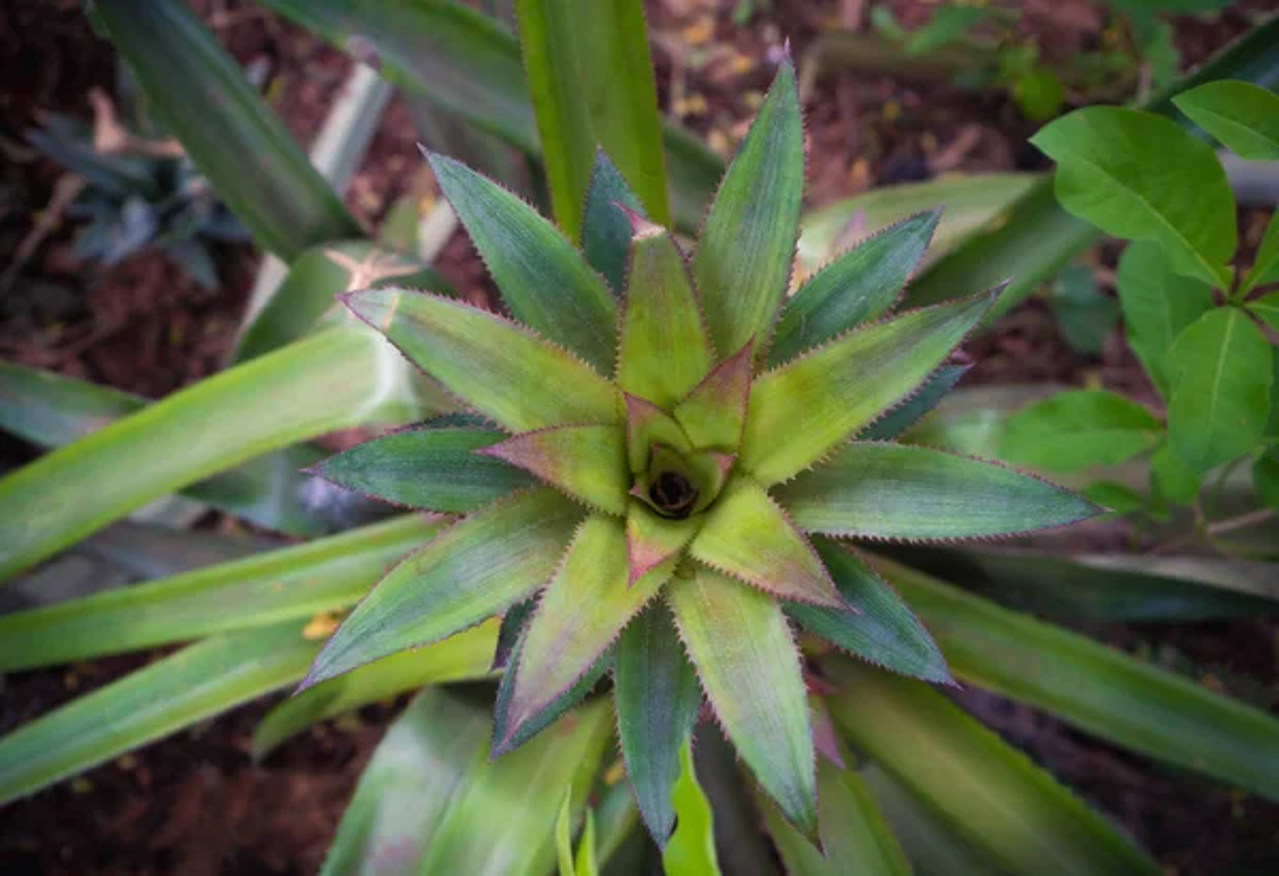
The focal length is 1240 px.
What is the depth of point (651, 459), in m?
0.37
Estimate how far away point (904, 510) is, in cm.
34.6
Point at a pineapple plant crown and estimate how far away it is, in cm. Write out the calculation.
Position in the image: (674, 463)
Edge pixels: (310, 674), (994, 297)
Size in pixels = √((994 − 310)² + (674 − 297)²) = 781 px
True size ≈ 22.2 cm
Distance = focal length × true size ÷ size in pixels = 1240 × 22.2 ÷ 781 = 35.2 cm
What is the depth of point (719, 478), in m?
0.36
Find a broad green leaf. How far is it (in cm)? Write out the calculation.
Position in the image: (921, 497)
Edge pixels: (776, 493), (1096, 510)
Size in pixels = √((1096 − 776)² + (510 − 493)²) = 320 px
True size ≈ 8.9 cm
Distance = focal length × true size ÷ size in pixels = 1240 × 8.9 ÷ 320 = 34.5 cm
